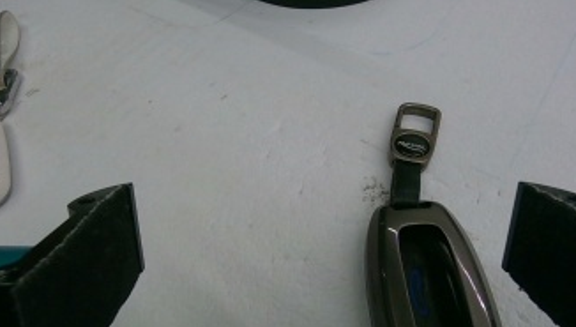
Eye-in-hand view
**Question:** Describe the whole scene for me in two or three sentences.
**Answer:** A dark, glossy key fob case with a metallic rim lies on a scuffed white surface, attached by a short black strap to a metal clip. Two black gripper fingers come in from the left and right edges. Part of an off-white strap-like item shows at the left, and a dark curved edge is cut off at the top.

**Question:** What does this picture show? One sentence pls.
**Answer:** A key fob in a dark case with a strap and metal clip lies on a white surface, with black gripper fingers at both sides.

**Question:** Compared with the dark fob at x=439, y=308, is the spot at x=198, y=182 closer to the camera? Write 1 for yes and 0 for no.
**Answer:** 0

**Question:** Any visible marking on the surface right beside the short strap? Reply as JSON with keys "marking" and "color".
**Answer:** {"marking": "speckled smudge", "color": "dark gray"}

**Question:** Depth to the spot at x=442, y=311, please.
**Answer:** 12.9 centimetres

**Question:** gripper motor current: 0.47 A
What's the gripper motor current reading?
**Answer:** The gripper motor current is 0.47 A.

